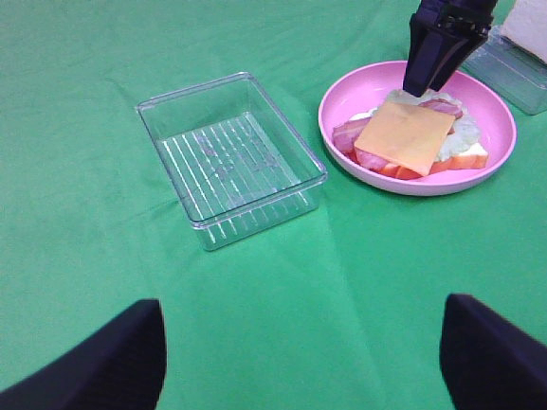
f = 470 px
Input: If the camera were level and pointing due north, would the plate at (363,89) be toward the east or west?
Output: East
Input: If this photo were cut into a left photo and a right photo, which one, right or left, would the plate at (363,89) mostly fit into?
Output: Right
